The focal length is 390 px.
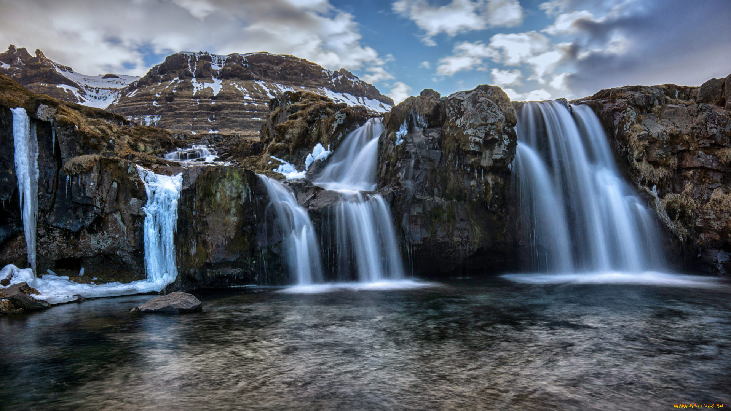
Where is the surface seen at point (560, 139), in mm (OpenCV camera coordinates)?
(10001, -3373, 19828)

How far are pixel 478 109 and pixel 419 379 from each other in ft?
47.7

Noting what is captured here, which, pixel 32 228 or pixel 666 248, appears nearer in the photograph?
pixel 32 228

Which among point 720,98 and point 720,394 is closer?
point 720,394

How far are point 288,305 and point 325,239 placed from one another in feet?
16.1

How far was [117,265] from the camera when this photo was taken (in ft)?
52.1

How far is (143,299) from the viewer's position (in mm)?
14094

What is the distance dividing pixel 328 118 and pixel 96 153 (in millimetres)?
13350

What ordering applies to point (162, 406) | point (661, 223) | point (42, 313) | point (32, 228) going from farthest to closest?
point (661, 223)
point (32, 228)
point (42, 313)
point (162, 406)

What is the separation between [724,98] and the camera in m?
19.1

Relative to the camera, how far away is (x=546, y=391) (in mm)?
5812

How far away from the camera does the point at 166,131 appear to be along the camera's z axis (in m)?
36.2

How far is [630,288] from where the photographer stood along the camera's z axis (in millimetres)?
14305

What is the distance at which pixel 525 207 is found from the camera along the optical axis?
18.9 meters

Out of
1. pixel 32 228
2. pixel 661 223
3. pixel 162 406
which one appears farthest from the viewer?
pixel 661 223

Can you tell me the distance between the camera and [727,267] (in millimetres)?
17016

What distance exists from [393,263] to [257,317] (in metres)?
8.19

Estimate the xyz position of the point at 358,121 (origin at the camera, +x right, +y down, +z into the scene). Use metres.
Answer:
(-0.45, -5.68, 25.98)

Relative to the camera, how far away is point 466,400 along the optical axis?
555cm

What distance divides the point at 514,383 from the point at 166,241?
47.3 feet

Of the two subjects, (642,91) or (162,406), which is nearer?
(162,406)

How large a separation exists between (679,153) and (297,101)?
26.6 m

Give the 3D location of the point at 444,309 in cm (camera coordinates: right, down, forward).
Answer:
(238, 314, 1164)
